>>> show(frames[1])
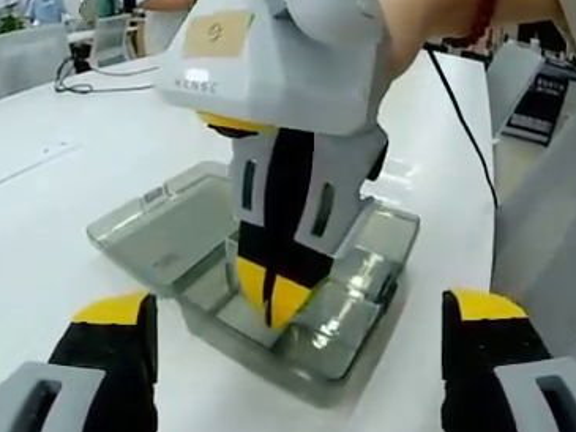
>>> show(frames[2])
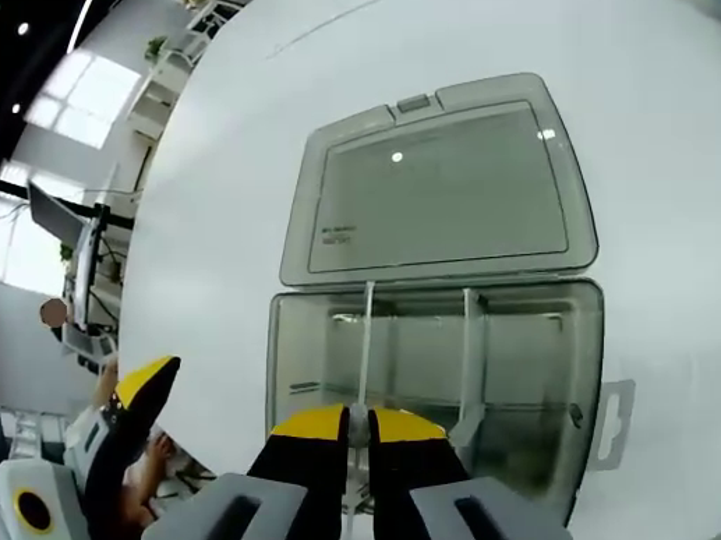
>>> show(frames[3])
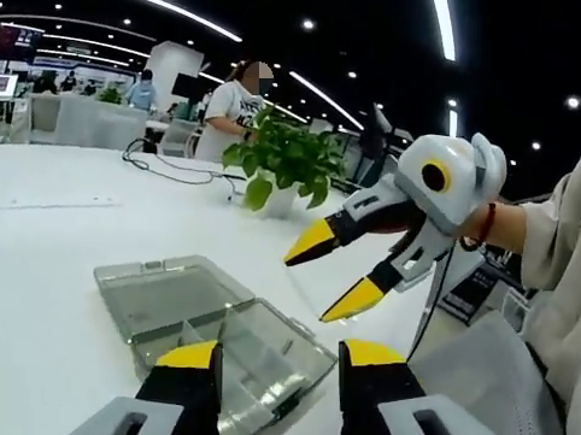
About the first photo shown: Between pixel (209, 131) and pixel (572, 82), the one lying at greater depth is pixel (572, 82).
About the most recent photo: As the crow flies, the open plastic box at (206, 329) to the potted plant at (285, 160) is 537 mm.
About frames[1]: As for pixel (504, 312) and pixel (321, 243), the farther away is pixel (321, 243).
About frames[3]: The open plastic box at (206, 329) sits 227 mm from the camera.
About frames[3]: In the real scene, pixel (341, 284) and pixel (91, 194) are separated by 582 mm, point to point.
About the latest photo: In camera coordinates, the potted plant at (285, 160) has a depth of 688 mm.
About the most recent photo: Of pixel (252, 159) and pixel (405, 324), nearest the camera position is pixel (405, 324).
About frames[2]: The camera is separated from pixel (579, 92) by 128 mm.
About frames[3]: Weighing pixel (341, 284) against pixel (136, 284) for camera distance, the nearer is pixel (136, 284).
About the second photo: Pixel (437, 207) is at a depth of 143 mm.
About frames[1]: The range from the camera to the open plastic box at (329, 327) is 230 mm.
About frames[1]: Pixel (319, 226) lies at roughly 158 mm from the camera.
